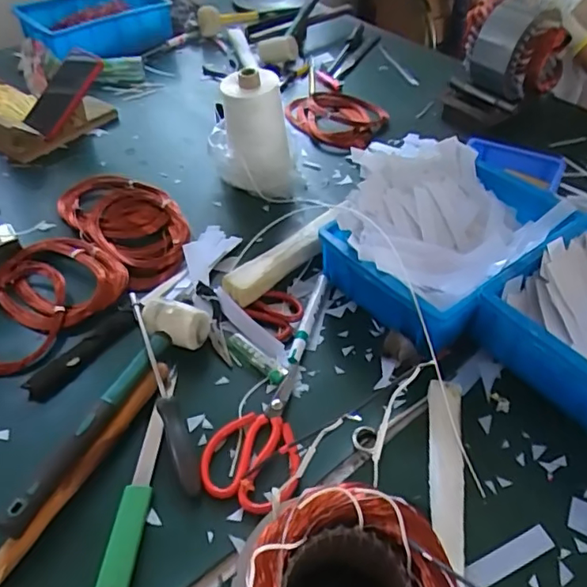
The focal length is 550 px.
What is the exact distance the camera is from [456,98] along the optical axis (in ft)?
3.384

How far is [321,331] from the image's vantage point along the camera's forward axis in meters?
0.658

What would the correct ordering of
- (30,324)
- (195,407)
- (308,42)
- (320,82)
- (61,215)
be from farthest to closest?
1. (308,42)
2. (320,82)
3. (61,215)
4. (30,324)
5. (195,407)

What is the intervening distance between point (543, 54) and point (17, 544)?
96.8 cm

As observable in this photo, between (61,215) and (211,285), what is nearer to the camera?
(211,285)

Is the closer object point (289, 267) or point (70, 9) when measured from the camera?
point (289, 267)

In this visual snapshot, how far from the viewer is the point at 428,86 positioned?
1.118 metres

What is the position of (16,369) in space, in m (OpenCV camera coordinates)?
(-0.307, 0.085, 0.610)

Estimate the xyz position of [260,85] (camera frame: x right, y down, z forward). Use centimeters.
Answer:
(-4.6, -29.0, 76.6)

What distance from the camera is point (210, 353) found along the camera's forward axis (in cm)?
63.6

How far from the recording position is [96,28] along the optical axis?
42.99 inches

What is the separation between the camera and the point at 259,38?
4.105ft

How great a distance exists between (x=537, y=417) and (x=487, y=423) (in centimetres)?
5.4

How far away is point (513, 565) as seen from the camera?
472 mm

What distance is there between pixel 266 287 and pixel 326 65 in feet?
2.208

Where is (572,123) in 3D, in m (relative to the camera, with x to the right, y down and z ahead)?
(0.556, -0.338, 1.099)

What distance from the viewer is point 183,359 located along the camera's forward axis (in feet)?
2.047

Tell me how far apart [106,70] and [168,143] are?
0.251 meters

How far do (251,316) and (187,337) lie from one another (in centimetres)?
8.5

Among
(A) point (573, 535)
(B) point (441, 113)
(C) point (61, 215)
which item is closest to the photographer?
(A) point (573, 535)

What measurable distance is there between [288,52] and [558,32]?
20.87 inches

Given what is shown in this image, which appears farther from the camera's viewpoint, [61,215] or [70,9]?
[70,9]

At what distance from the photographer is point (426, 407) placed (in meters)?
0.578
